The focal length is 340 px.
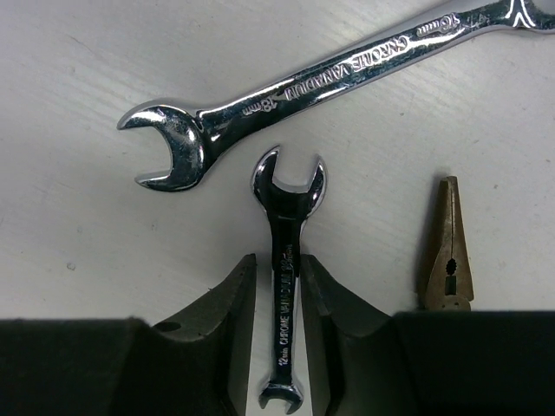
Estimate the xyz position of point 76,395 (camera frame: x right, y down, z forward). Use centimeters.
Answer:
(-1.8, 1.6, 3.0)

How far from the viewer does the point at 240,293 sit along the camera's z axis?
0.326 feet

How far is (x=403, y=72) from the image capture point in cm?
11.7

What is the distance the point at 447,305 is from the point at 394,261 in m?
0.029

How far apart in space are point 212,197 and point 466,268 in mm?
108

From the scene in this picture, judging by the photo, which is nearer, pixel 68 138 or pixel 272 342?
pixel 68 138

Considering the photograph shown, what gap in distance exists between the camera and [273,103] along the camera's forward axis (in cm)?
11.9

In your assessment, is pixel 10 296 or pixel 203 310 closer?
pixel 203 310

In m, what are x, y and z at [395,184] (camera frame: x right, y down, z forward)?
(0.045, -0.010, 0.134)

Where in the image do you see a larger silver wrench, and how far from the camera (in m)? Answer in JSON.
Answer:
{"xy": [329, 79], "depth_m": 0.116}

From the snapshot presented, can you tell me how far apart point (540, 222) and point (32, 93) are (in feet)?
0.667

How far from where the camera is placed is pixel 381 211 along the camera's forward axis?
0.456ft

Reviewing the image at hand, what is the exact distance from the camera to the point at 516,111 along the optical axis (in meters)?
0.122

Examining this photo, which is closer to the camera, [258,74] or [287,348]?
[258,74]

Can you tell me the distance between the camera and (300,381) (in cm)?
18.2

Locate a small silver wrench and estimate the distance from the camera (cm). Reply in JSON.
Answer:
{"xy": [284, 260], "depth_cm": 14.7}

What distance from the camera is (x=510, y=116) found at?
0.402 feet

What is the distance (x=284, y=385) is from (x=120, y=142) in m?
0.144

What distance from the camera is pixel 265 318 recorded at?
163 millimetres
